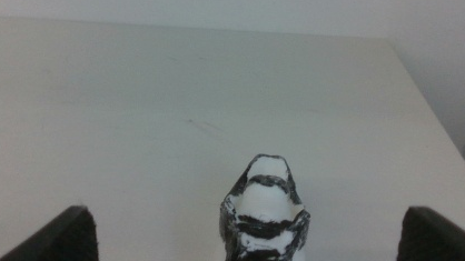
[INFO] the shoe at [265, 226] horizontal side vs hand: Right.
[INFO] depth to the shoe at [265, 226]: 24.4 centimetres.
